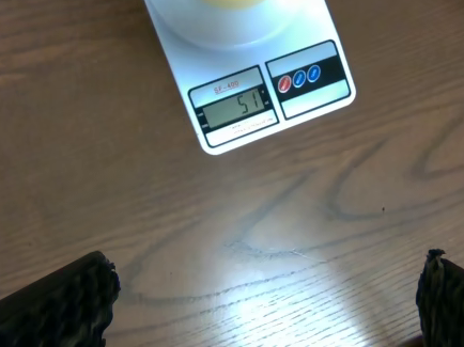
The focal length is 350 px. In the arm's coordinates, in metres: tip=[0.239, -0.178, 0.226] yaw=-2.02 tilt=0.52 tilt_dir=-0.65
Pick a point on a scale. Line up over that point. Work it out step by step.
Scale: pixel (252, 49)
Going straight down, the gripper lands at: (240, 204)
Error right in the image ≈ 0.008 m
Error up in the image ≈ 0.138 m
Image right, in the arm's axes = (cos(yaw), sin(yaw)) = (cos(-2.02), sin(-2.02)) = (-0.434, -0.901)
Image up, in the arm's axes = (-sin(yaw), cos(yaw)) = (0.901, -0.434)
Move = error right * image right + error up * image up = 0.008 * (-0.434, -0.901) + 0.138 * (0.901, -0.434) = (0.121, -0.067) m
New position = tip + move = (0.239, -0.178) + (0.121, -0.067) = (0.360, -0.245) m
Distance to move = sqrt(0.121^2 + (-0.067)^2) = 0.138 m
Already lined up (within 0.02 m)? 0.138 >= 0.02, so no
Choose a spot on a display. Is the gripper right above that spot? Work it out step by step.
Display: pixel (243, 105)
Going straight down, the gripper lands at: (240, 204)
Error right in the image ≈ 0.000 m
Error up in the image ≈ 0.090 m
Image right, in the arm's axes = (cos(yaw), sin(yaw)) = (cos(-2.02), sin(-2.02)) = (-0.434, -0.901)
Image up, in the arm's axes = (-sin(yaw), cos(yaw)) = (0.901, -0.434)
Move = error right * image right + error up * image up = 0.000 * (-0.434, -0.901) + 0.090 * (0.901, -0.434) = (0.081, -0.039) m
New position = tip + move = (0.239, -0.178) + (0.081, -0.039) = (0.320, -0.217) m
Distance to move = sqrt(0.081^2 + (-0.039)^2) = 0.090 m
Lined up (within 0.02 m)? 0.090 >= 0.02, so no
